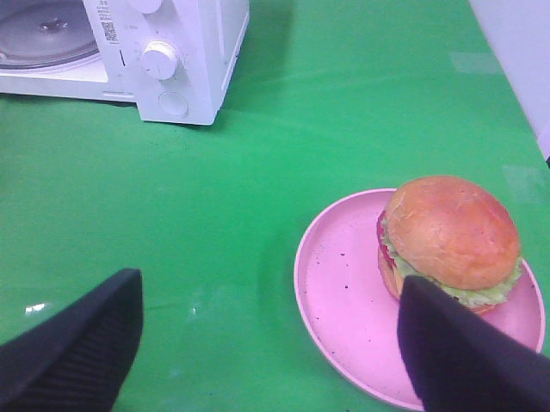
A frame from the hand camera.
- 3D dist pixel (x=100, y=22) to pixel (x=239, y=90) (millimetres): 206
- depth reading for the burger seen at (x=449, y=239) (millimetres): 343
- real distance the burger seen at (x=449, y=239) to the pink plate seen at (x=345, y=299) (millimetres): 113
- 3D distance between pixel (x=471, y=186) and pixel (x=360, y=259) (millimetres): 125
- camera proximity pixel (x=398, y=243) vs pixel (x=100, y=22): pixel (x=398, y=243)
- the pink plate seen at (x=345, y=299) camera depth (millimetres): 406
